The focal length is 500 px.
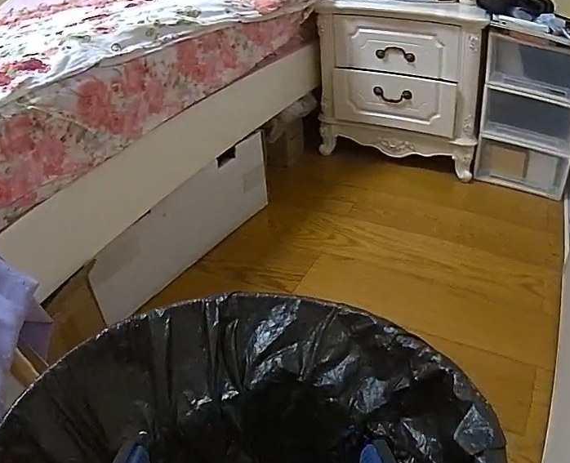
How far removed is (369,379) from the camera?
0.941 ft

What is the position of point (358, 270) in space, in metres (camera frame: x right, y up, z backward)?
(0.183, -0.095, -1.255)

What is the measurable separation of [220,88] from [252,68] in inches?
6.17

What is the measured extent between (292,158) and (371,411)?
1.503m

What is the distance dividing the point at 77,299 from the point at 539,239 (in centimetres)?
123.4

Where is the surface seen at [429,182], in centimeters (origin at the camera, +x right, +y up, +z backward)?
(47.6, 17.4, -163.3)

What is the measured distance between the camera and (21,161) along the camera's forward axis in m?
0.742

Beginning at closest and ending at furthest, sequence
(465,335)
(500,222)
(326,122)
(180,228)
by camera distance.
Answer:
(465,335) → (180,228) → (500,222) → (326,122)

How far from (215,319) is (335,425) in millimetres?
100

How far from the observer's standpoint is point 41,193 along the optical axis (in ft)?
2.607

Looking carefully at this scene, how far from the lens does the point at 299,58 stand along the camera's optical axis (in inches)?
61.37

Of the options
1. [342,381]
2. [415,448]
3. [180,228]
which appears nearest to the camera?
[415,448]

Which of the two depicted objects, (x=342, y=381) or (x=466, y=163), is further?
(x=466, y=163)

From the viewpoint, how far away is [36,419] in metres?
0.252

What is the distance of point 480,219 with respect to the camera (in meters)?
1.438

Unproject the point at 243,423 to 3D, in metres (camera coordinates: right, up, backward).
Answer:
(-0.025, -0.117, -0.293)

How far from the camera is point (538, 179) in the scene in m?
1.542

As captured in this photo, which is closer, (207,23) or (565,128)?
(207,23)

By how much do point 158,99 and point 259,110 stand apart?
443 mm

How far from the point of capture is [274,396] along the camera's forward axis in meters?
0.294

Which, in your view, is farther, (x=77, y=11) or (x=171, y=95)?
(x=77, y=11)

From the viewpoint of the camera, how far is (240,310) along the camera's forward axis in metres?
0.315
